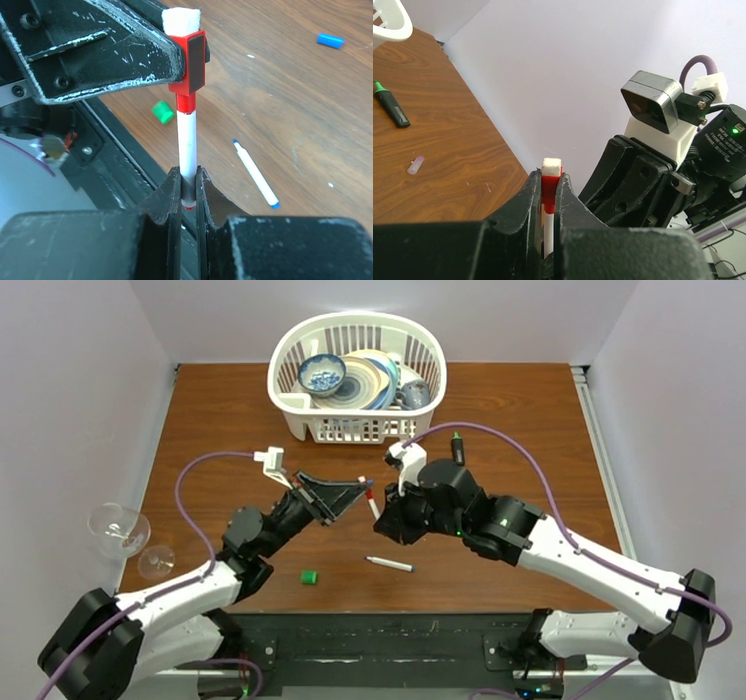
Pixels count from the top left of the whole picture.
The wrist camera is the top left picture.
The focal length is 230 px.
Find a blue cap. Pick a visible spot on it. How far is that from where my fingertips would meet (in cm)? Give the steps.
Where the fingertips would meet: at (188, 171), depth ≈ 14.9 cm
Blue cap: at (330, 40), depth ≈ 29.9 cm
Ahead = object depth - fingertip depth = 29.9 - 14.9 = 15.0 cm
Right of the fingertips ≈ 18.6 cm
Down from the fingertips ≈ -15.4 cm
Distance = sqrt(ahead^2 + right^2 + down^2) = sqrt(15.0^2 + 18.6^2 + (-15.4)^2) = 28.4 cm
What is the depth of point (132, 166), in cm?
40.8
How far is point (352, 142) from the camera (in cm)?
29.3
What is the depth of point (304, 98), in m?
0.32
